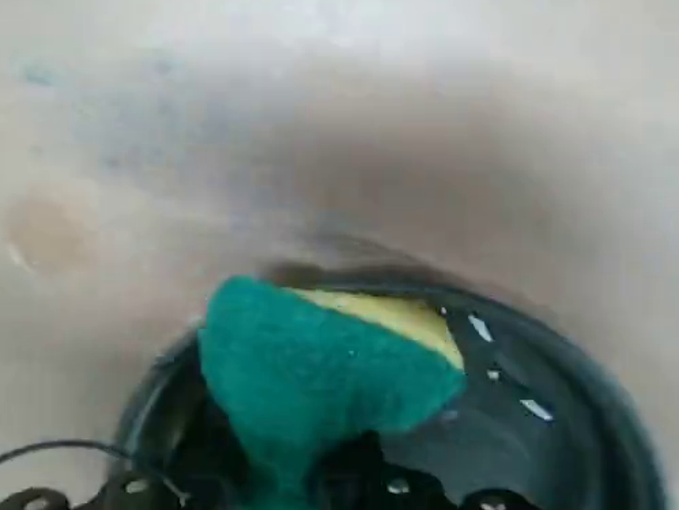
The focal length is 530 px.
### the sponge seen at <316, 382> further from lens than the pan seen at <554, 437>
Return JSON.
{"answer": false}

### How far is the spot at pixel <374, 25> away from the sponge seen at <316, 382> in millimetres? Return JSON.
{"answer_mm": 92}

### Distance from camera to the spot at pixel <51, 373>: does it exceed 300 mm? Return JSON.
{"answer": false}

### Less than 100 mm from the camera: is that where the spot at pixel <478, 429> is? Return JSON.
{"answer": false}

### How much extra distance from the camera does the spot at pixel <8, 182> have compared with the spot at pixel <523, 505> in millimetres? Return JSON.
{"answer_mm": 62}

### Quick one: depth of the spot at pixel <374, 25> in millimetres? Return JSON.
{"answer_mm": 136}

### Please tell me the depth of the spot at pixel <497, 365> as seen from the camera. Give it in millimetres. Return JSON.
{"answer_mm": 160}

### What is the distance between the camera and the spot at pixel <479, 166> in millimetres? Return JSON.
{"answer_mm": 145}

